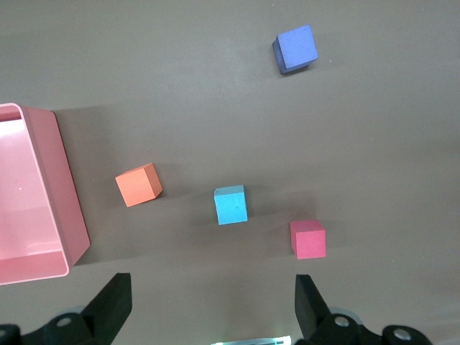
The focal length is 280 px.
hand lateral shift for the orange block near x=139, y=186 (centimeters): left by 16.6
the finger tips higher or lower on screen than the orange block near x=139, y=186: lower
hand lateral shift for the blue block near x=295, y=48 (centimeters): right by 11.8
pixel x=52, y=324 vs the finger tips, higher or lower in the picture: lower
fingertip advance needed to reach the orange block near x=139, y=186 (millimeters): 368
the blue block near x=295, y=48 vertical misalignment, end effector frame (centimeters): up by 25.3
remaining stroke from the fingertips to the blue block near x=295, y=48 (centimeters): 33.8
